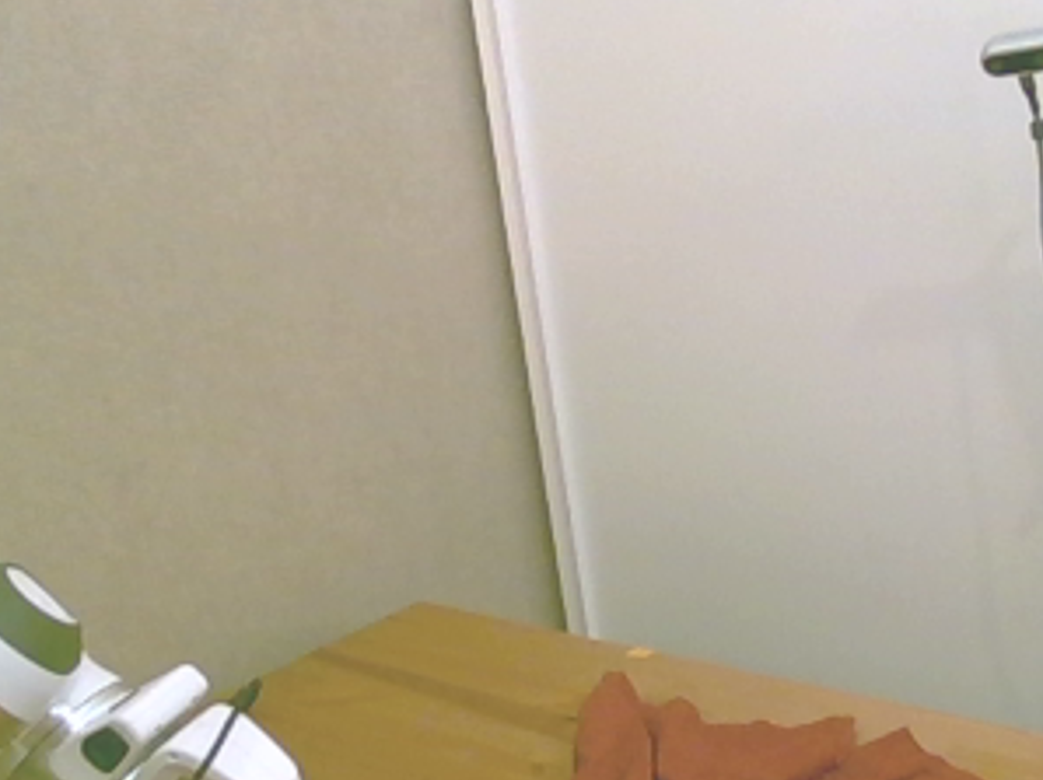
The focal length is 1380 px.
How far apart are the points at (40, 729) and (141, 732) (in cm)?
7.1
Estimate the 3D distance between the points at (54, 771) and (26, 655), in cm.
10.0
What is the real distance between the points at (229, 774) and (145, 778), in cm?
5.6
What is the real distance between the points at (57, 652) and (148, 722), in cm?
6.4
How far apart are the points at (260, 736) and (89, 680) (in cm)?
11.2
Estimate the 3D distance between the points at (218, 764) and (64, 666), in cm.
9.7
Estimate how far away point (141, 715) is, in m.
0.761
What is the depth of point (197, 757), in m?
0.757
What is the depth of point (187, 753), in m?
0.758
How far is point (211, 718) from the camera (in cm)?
77.8
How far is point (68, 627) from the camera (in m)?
0.748
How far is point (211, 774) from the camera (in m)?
0.759
